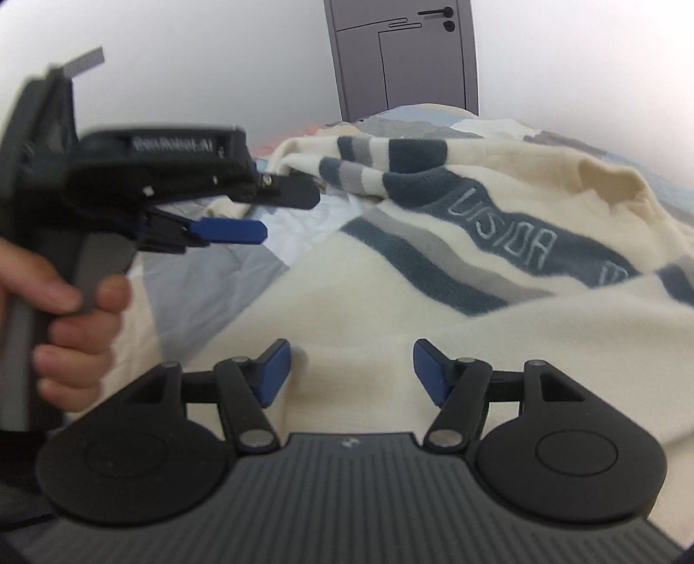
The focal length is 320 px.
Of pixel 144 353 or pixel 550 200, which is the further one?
pixel 550 200

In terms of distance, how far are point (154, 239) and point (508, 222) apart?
337 mm

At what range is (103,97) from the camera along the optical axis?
1.036 meters

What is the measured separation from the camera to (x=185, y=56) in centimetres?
118.8

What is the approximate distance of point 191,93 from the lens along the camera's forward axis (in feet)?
4.296

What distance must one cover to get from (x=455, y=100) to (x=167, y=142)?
4.649ft

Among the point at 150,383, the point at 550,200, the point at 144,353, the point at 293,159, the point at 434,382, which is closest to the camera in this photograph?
the point at 150,383

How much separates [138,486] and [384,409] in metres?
0.172

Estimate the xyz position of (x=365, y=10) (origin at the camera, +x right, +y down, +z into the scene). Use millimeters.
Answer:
(54, -1350, 1258)

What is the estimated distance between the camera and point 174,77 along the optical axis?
121.5 cm

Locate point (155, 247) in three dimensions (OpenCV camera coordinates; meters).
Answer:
(-0.137, -0.017, 0.192)

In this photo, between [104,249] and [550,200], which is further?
[550,200]

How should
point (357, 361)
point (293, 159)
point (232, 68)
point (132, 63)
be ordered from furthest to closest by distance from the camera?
1. point (232, 68)
2. point (132, 63)
3. point (293, 159)
4. point (357, 361)

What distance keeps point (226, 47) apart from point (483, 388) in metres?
1.840

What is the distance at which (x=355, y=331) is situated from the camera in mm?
243

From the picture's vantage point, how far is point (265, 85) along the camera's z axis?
59.42 inches

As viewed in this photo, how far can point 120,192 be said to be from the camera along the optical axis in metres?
0.121

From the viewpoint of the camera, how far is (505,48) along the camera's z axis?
0.903 metres

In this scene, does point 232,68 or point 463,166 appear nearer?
point 463,166

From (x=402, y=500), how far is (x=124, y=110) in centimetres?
179.1

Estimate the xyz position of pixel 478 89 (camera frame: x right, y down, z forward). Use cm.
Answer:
(51.1, -75.6, 110.7)

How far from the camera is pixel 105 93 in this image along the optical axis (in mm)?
1032

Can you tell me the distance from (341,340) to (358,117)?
1.807 metres
